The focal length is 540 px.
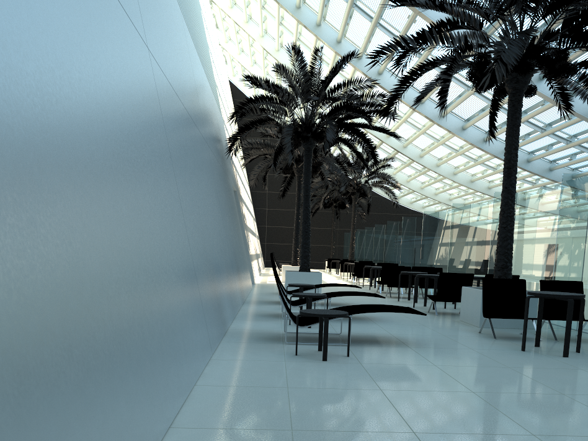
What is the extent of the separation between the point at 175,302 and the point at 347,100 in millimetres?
11406

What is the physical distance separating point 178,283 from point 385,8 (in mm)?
15586

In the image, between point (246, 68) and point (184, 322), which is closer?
point (184, 322)

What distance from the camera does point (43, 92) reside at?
102 inches

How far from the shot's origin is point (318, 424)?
3.53 metres

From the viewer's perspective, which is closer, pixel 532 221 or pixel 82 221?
pixel 82 221

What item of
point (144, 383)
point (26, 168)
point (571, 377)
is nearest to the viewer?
point (26, 168)

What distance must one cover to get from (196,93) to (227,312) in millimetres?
4702

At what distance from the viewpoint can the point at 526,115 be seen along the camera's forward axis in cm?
1815

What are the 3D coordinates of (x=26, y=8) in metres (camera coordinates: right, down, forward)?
(-1.20, -0.93, 2.65)

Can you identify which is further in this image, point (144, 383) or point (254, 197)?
point (254, 197)

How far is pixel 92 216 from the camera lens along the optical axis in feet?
9.32

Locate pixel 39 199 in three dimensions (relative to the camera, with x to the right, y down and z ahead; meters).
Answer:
(-1.02, -0.08, 2.23)

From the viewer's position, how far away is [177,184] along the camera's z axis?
5.97 metres

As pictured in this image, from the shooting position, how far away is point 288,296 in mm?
14390

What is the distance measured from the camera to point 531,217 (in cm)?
1133

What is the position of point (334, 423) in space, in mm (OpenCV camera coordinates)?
(282, 1393, 3570)

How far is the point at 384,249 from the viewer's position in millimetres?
26040

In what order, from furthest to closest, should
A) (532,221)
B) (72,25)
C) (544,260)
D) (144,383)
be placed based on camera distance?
1. (532,221)
2. (544,260)
3. (72,25)
4. (144,383)

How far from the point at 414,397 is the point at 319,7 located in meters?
18.2

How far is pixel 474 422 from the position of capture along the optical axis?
3703mm

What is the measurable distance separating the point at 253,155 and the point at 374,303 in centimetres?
1057

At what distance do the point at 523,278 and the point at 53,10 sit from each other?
10575 mm
